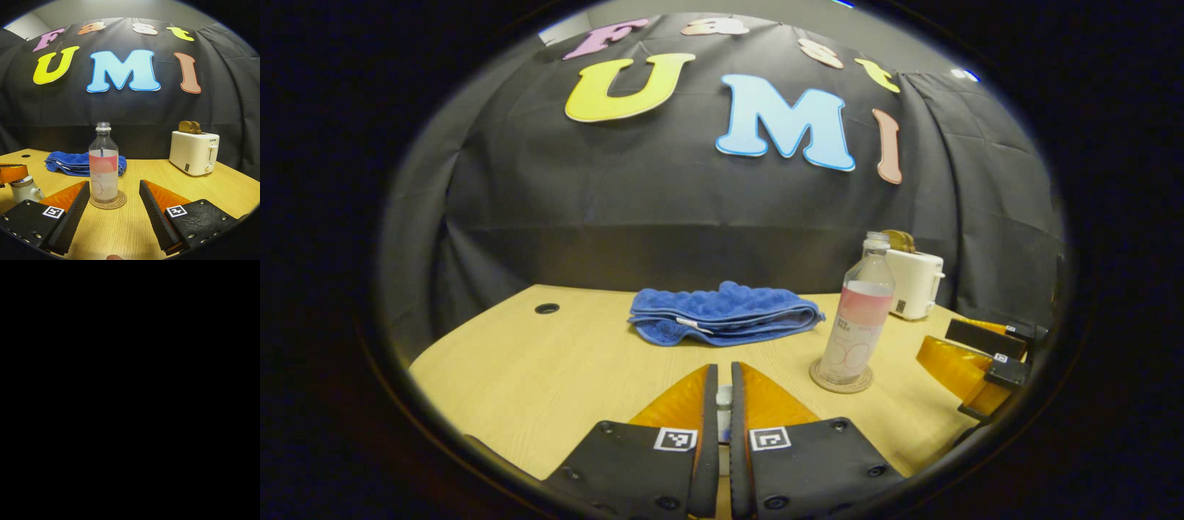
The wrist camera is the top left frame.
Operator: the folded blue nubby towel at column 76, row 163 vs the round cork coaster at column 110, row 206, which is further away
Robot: The folded blue nubby towel.
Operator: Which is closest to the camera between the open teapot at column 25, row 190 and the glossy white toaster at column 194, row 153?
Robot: The open teapot.
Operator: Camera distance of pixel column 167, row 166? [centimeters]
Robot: ~44 cm.
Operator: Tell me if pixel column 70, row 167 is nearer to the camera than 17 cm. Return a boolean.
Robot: False
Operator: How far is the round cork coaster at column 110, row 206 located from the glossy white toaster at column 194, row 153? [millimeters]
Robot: ~292 mm.
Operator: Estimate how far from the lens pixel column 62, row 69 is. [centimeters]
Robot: ~50 cm.
